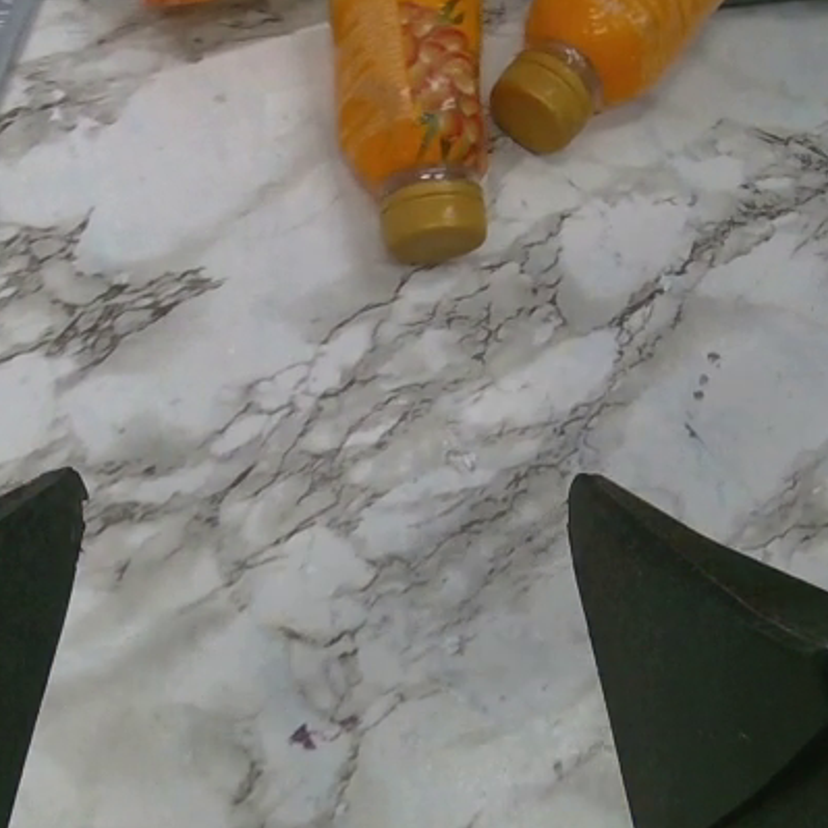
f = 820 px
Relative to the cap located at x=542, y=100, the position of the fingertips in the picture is lower.
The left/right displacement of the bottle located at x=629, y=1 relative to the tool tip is 4 inches right.
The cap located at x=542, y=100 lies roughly 9 inches from the fingertips.
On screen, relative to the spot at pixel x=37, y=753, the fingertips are higher.
